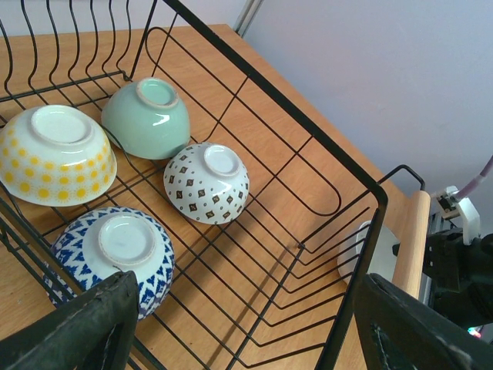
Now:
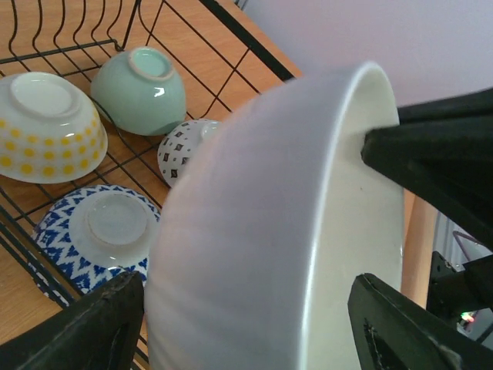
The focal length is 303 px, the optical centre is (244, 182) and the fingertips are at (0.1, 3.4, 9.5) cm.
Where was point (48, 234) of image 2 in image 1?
[63, 254]
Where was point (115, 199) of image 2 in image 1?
[124, 220]
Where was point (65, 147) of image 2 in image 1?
[78, 172]
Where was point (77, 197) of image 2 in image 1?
[90, 219]
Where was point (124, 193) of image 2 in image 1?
[133, 214]
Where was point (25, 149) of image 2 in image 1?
[42, 175]
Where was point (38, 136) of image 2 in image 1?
[55, 162]
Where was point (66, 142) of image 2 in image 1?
[79, 168]
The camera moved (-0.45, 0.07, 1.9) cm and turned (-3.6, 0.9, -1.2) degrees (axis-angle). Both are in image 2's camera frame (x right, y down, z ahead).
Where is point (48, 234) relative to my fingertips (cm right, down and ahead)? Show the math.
In image 1: (63, 254)
Lens distortion: small
Corrected for the turn = (63, 254) rotated by (3.6, -0.9, 1.2) degrees = (58, 231)
Disparity in x = 58 - 48 = 10 px
Pixels from centre = 58 - 244 = -186 px
Depth = (focal length × move right - pixels from centre × move ahead) / disparity = (303 × (-0.45) - (-186) × 1.9) / 10 = (-136.35 - (-353.4)) / 10 = 217.05 / 10 = 21.7 cm
Right of the camera ≈ -14.2 cm
Down from the camera ≈ 3.8 cm
From the fingertips = (right, down, depth) - fingertips = (-14.2, 3.8, 21.7) - (0.1, 3.4, 9.5) = (-14.3, 0.4, 12.2) cm
Would closing now pinch that exact spot? no
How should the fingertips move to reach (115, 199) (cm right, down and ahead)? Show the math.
In image 1: (124, 220)
Lens distortion: small
Corrected for the turn = (124, 220) rotated by (3.6, -0.9, 1.2) degrees = (119, 198)
Disparity in x = 119 - 115 = 4 px, too small to triangulate
Depth by eye ≈ 24.8 cm
Right of the camera = (x - centre x) × depth / focal length = (115 - 244) × 24.8 / 303 = -10.6 cm
Down from the camera = (y - centre y) × depth / focal length = (199 - 182) × 24.8 / 303 = 1.4 cm
From the fingertips = (right, down, depth) - fingertips = (-10.6, 1.4, 24.8) - (0.1, 3.4, 9.5) = (-10.7, -2.0, 15.3) cm
Would closing now pinch that exact spot? no
